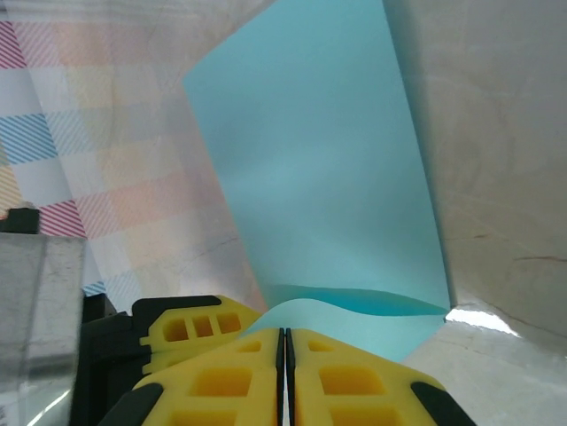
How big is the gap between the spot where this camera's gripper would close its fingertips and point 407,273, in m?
0.042

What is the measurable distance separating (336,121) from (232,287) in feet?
0.420

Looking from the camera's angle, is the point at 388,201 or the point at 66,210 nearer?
the point at 388,201

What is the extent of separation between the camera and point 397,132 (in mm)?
93

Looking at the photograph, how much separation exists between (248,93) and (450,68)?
0.080 meters

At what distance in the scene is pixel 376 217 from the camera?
107 millimetres

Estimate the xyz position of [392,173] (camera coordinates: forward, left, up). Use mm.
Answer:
(98, -32, 12)

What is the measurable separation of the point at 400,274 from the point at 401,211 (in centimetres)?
2.0

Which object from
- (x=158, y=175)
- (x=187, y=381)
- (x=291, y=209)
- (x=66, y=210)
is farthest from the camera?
(x=66, y=210)

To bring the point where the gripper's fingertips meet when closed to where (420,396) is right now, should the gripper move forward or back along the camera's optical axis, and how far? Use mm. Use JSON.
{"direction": "back", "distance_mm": 35}

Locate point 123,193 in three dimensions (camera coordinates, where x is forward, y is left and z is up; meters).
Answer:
(0.339, 0.152, 0.021)

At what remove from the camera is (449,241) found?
9.0 centimetres

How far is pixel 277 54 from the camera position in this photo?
0.119 m

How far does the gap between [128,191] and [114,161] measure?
0.111ft

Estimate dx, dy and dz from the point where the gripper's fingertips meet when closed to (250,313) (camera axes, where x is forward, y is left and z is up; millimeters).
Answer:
(72, 15, -12)

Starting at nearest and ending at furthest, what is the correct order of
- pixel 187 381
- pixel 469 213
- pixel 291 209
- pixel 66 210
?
pixel 187 381 → pixel 469 213 → pixel 291 209 → pixel 66 210

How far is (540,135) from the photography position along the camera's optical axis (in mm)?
69

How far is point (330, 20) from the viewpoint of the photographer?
9.9cm

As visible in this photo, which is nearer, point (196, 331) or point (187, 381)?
point (187, 381)

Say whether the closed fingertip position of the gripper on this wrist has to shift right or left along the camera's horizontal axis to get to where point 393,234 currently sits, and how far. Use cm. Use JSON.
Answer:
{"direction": "right", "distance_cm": 3.3}

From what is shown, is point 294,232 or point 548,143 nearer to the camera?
point 548,143

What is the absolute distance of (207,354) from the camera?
74 millimetres

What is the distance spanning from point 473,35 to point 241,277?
5.97 inches

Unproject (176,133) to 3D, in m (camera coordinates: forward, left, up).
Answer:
(0.202, 0.060, 0.047)

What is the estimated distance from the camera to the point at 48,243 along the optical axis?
89 mm

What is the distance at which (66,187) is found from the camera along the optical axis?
2.208 feet
